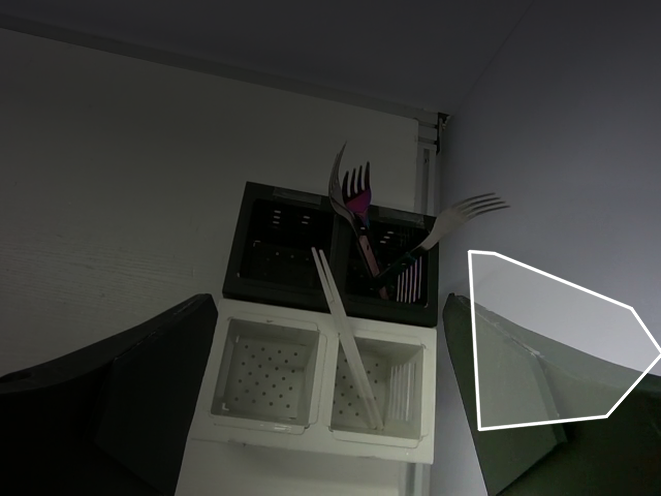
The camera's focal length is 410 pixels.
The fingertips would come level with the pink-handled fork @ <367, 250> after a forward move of 7 inches.
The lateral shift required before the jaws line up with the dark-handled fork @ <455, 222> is 4 inches right.
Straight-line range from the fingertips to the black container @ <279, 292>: 8 inches.
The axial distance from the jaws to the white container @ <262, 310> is 4 inches.
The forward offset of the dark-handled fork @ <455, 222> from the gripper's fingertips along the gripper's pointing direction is 7 inches.
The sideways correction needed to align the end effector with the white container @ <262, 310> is 2 inches left.
